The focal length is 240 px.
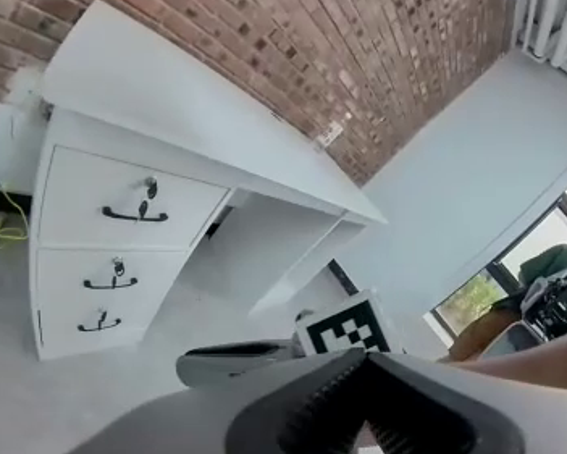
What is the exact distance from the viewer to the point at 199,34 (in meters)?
0.72

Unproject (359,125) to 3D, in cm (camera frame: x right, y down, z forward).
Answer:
(45.4, -66.1, 144.2)

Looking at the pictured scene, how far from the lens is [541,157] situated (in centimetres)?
113.6

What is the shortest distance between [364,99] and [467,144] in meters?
1.03

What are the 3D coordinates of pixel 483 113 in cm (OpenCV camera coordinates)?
(157.9, -99.6, 145.5)

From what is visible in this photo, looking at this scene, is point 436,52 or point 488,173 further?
point 488,173

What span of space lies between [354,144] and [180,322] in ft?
4.70

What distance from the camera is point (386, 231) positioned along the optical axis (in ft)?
6.23

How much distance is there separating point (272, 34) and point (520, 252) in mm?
2349

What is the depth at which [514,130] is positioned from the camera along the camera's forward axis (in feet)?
4.22

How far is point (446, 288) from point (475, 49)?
1.91 meters

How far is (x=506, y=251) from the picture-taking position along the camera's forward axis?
4.784 ft

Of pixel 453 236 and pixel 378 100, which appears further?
pixel 453 236

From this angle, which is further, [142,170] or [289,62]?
[289,62]

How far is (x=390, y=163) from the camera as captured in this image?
1946 mm

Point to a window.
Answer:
(543, 230)

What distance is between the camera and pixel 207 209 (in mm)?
521

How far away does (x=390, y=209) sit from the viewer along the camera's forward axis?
190.3 centimetres
